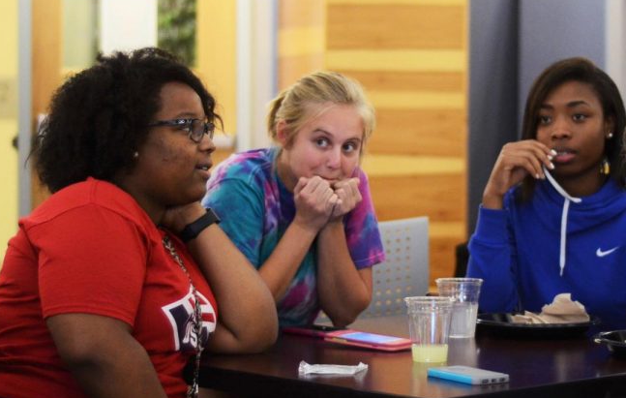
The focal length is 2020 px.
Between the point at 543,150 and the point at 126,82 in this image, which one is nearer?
the point at 126,82

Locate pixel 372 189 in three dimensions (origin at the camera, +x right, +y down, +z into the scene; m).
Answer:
(0.23, -0.04, 7.79)

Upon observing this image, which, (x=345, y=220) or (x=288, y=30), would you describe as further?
(x=288, y=30)

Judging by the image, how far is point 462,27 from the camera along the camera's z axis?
307 inches

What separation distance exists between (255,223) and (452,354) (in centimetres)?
76

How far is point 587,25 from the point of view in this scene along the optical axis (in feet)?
27.3

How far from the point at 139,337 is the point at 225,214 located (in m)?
0.94

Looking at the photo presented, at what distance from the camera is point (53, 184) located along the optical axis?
11.0 feet

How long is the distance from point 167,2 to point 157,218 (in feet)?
16.8

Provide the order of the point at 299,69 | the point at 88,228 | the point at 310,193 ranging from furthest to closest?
1. the point at 299,69
2. the point at 310,193
3. the point at 88,228

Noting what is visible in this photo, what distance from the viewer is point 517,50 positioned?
29.0 ft

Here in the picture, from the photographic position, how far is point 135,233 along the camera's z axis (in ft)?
10.3

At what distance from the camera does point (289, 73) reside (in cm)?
845

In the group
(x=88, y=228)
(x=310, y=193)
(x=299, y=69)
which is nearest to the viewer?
(x=88, y=228)

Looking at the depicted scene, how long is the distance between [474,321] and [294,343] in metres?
0.37

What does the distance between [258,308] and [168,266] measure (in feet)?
1.05

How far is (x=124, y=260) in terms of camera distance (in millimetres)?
3047

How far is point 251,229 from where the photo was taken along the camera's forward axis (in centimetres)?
413

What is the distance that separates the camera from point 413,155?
308 inches

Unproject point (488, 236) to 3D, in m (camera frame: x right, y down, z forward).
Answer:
(0.40, 0.09, 4.62)

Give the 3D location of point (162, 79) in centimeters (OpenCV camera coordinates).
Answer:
(-26, -20, 345)

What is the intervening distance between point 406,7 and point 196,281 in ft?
14.2
